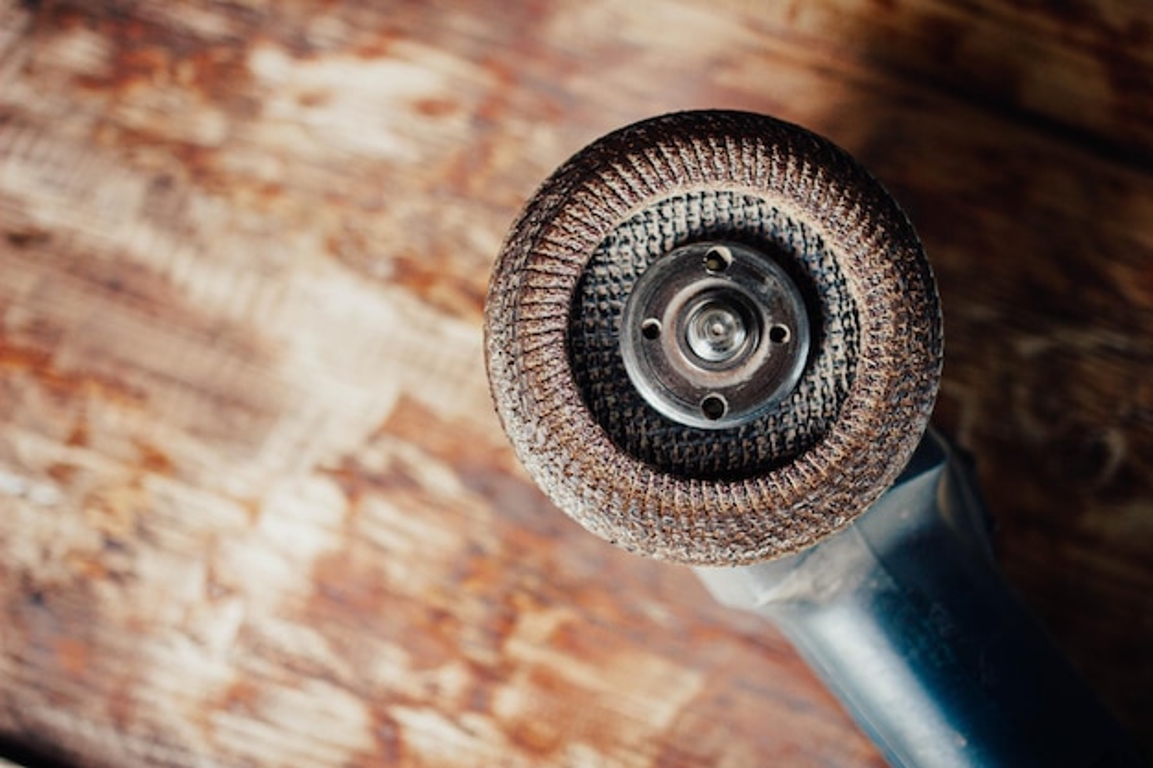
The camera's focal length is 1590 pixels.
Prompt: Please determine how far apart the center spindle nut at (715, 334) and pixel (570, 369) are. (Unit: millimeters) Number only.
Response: 37

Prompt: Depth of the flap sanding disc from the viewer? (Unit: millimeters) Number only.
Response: 388

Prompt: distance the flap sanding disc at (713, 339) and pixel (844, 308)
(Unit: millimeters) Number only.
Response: 33

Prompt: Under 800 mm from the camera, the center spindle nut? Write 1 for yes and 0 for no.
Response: 1

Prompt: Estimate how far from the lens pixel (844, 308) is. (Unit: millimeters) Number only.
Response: 390

